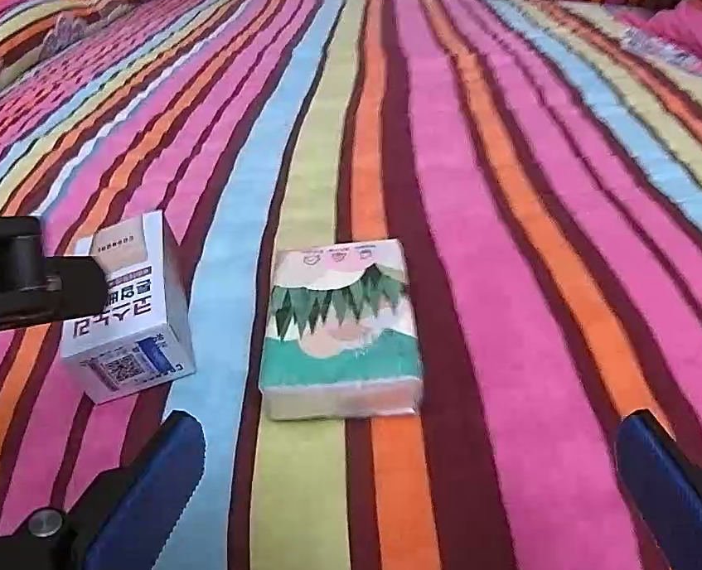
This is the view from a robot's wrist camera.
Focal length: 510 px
Between point (581, 561) and point (259, 50), how far is it? [cm]
about 58.0 centimetres
Between point (322, 477) and point (208, 106), how far is it? [cm]
about 35.5 centimetres
Between point (622, 552) and point (347, 389), how far is it? [cm]
about 10.1 centimetres
Which has the lower depth value, point (322, 477) or point (123, 29)?
point (322, 477)
So how far away from us is point (347, 389) in this picture? [cm]
about 16.1 centimetres
